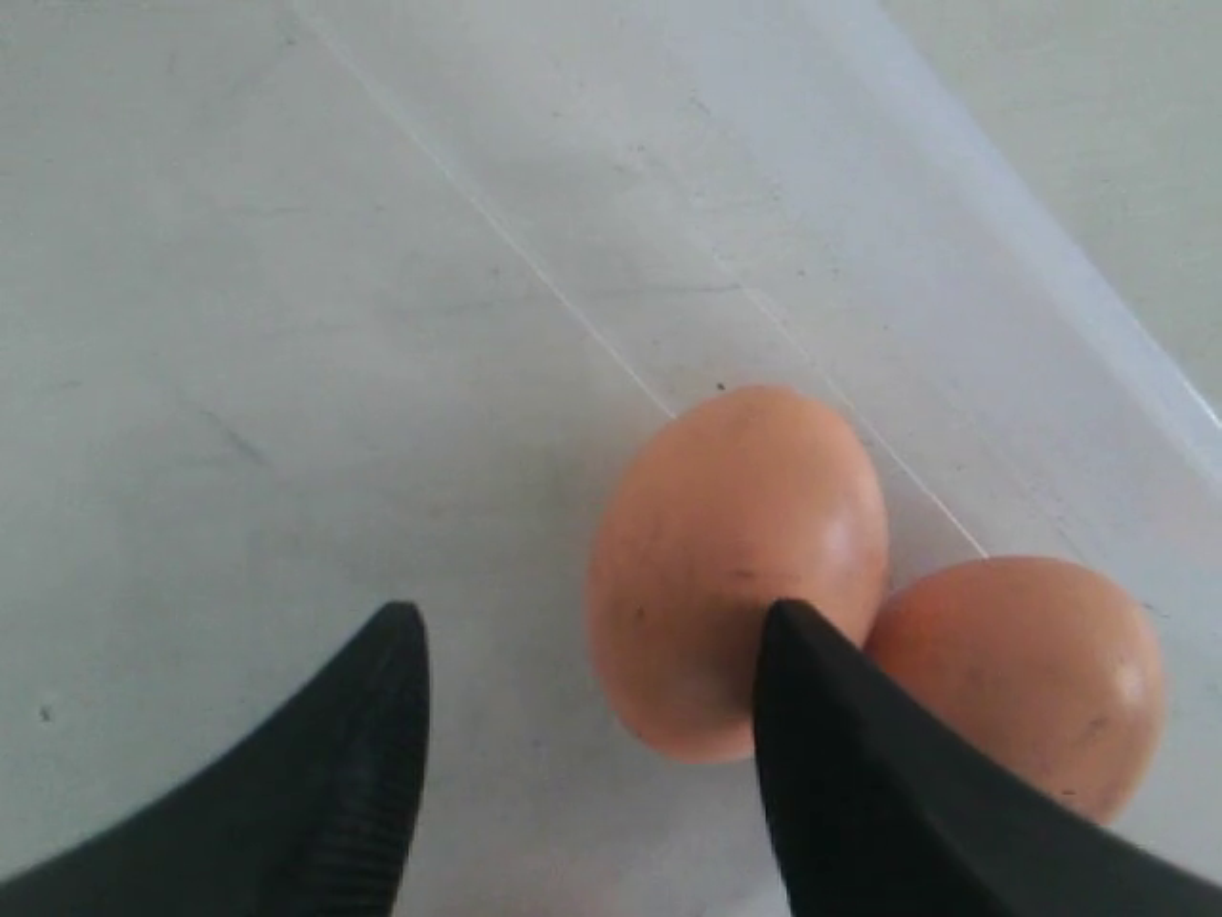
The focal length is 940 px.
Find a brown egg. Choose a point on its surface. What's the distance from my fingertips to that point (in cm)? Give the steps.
Where the fingertips would meet: at (604, 667), depth ≈ 12.0 cm
Brown egg: at (749, 507), depth ≈ 12.6 cm
Ahead = object depth - fingertip depth = 12.6 - 12.0 = 0.6 cm
Right of the fingertips ≈ 1.9 cm
Down from the fingertips ≈ -2.0 cm
Distance = √(ahead² + right² + down²) = √(0.6² + 1.9² + (-2.0)²) = 2.8 cm
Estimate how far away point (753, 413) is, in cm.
13.5
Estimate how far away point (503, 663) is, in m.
0.17
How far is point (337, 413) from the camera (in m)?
0.16
